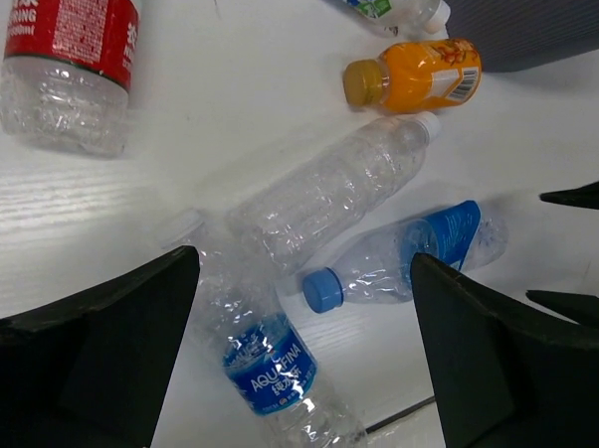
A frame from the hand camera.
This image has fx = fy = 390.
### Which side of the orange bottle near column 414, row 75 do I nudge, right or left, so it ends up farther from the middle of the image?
left

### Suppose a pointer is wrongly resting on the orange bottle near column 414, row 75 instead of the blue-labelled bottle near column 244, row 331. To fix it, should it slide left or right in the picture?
left

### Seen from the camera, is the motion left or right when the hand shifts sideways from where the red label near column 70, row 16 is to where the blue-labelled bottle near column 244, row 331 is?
right

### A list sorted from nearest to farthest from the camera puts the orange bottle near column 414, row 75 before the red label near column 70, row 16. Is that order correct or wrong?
wrong

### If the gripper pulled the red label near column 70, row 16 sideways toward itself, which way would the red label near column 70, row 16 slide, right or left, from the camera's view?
right

